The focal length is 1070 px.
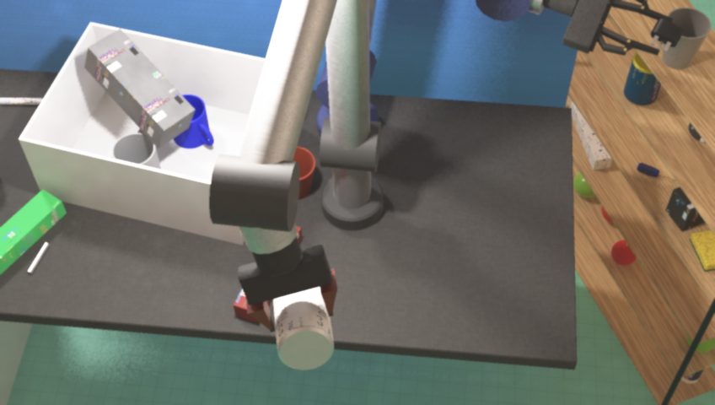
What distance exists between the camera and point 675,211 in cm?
235.1

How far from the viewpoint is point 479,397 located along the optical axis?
2685 millimetres

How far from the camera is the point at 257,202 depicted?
4.192ft

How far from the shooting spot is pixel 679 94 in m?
2.149

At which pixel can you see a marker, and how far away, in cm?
(20, 100), 214.5 cm

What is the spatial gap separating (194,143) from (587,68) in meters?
1.078

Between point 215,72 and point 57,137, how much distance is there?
1.050ft

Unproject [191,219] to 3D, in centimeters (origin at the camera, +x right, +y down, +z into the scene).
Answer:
(-29.8, 3.1, 192.9)

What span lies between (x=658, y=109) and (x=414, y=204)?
2.256ft

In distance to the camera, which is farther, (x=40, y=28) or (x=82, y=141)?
(x=40, y=28)

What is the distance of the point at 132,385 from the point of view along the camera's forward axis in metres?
2.716

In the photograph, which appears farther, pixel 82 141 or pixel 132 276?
pixel 82 141

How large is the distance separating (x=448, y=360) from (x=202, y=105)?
105.3 cm

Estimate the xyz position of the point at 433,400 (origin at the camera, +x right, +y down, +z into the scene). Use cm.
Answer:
(19.1, 49.5, 268.2)

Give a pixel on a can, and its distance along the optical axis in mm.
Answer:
(303, 330), 1377 mm

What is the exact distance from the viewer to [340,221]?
194.7 cm

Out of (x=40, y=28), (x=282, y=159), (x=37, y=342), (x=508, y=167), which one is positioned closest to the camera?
(x=282, y=159)

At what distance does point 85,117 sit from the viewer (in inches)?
83.02

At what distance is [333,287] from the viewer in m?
1.393
